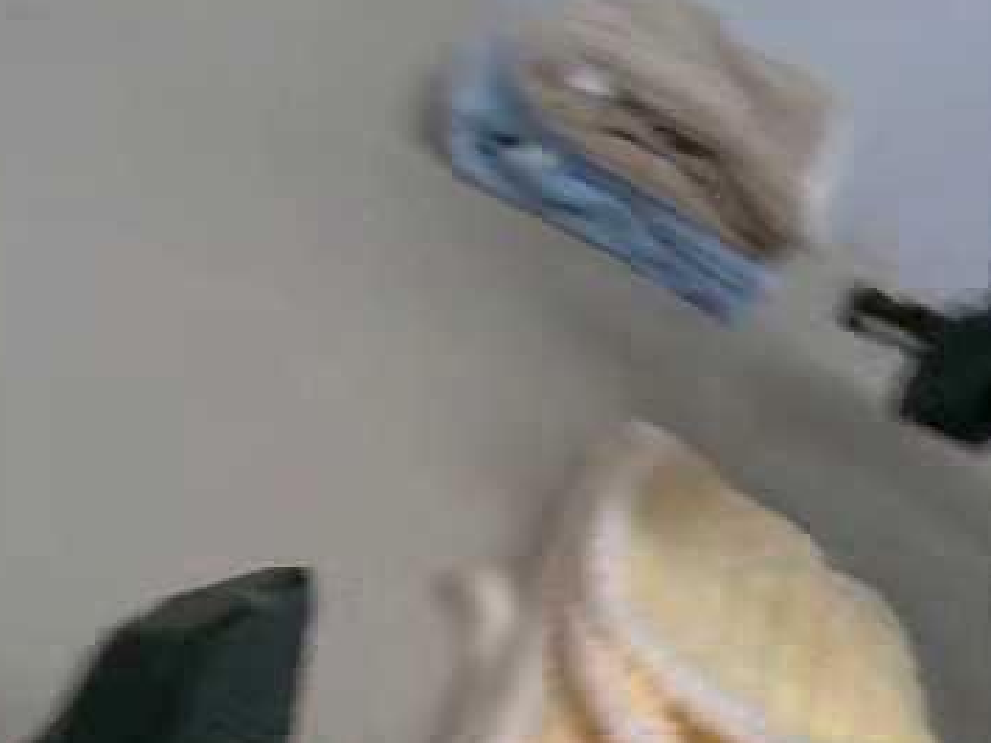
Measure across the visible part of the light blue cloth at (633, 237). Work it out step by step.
Physical span ≈ 16.3 cm
Opposite edges: (449, 83), (736, 323)
Span in the image = √((736 - 449)² + (323 - 83)²) = 374 px
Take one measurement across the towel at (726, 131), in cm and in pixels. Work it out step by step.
Physical span ≈ 14.3 cm
Opposite edges: (553, 16), (824, 197)
Span in the image = √((824 - 553)² + (197 - 16)²) = 326 px
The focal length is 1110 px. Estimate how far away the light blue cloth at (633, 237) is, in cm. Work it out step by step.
Depth = focal length · physical span / span in the image = 1110 · 16.3 / 374 = 48.4 cm
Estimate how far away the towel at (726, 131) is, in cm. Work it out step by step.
Depth = focal length · physical span / span in the image = 1110 · 14.3 / 326 = 48.7 cm
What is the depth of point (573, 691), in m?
0.258
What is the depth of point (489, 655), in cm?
26.7
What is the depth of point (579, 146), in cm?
45.9
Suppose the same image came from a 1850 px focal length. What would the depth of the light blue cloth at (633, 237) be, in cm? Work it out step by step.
Depth = focal length · physical span / span in the image = 1850 · 16.3 / 374 = 80.6 cm
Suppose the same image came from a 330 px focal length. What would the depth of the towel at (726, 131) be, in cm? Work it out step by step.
Depth = focal length · physical span / span in the image = 330 · 14.3 / 326 = 14.5 cm
